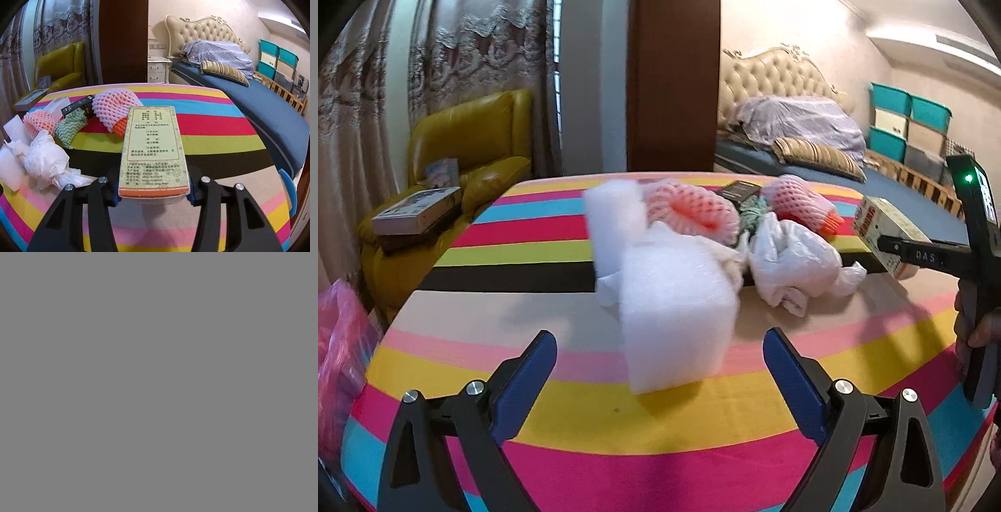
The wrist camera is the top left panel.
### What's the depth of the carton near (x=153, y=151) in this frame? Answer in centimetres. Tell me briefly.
Approximately 9.3 cm.

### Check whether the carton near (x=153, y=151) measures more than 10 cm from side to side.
Nope.

